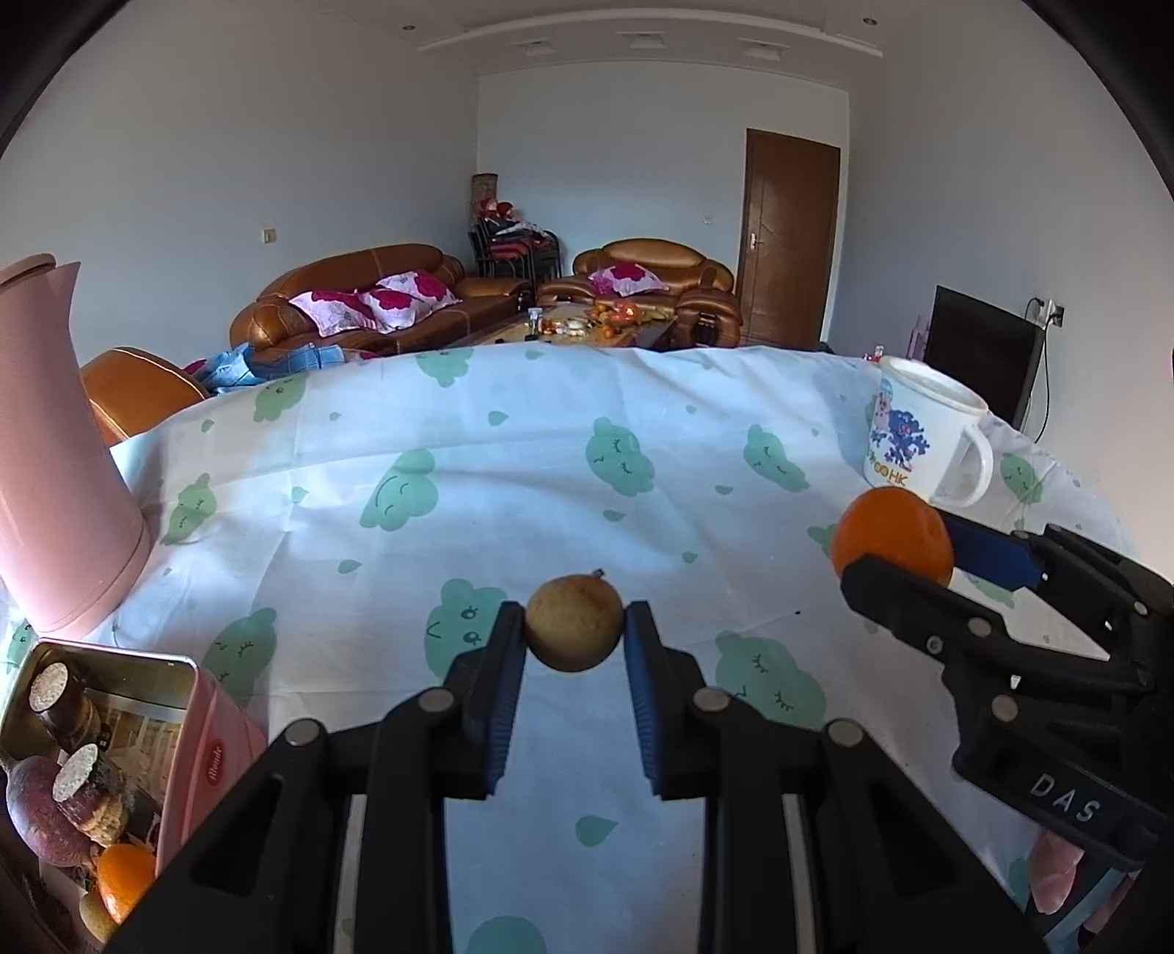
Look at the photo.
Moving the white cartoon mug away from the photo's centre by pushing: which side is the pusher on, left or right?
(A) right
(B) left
B

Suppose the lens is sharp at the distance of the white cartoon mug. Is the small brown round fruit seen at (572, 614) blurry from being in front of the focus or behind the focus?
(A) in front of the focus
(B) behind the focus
A

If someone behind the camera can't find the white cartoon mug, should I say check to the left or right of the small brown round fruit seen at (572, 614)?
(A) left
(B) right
B

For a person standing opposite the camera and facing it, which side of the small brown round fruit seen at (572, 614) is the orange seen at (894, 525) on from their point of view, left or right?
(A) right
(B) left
B

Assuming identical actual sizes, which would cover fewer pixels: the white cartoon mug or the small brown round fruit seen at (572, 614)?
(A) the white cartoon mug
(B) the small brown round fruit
A

